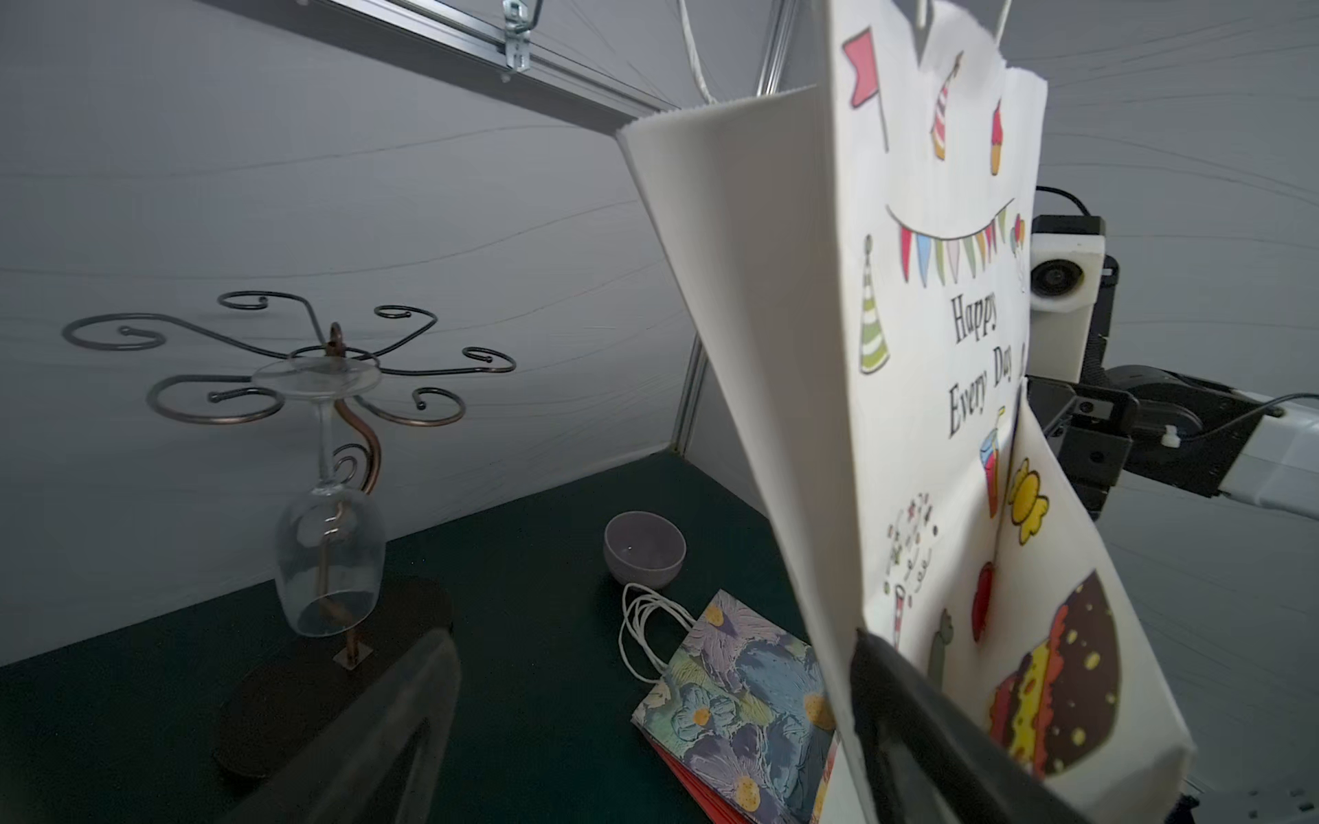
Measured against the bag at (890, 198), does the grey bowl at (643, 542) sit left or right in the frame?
left
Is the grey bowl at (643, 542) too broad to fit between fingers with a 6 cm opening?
yes
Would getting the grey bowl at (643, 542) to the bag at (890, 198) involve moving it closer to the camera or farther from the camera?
closer
